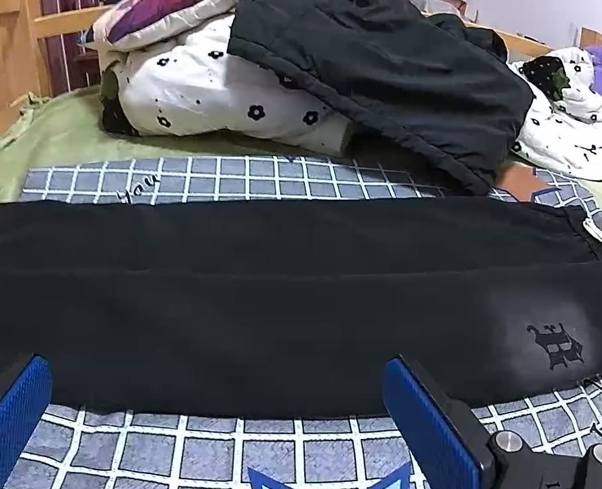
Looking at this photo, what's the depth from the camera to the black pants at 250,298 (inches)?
13.5 inches or so.
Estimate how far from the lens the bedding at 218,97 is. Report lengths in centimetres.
It's about 59.3 centimetres away.
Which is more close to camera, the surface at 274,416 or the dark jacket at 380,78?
Looks like the surface at 274,416.
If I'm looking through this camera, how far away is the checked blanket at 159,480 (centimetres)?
That's 21.8 centimetres.
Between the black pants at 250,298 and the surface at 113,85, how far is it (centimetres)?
About 56.9 centimetres apart.
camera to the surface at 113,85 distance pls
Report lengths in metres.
Around 0.663 metres.
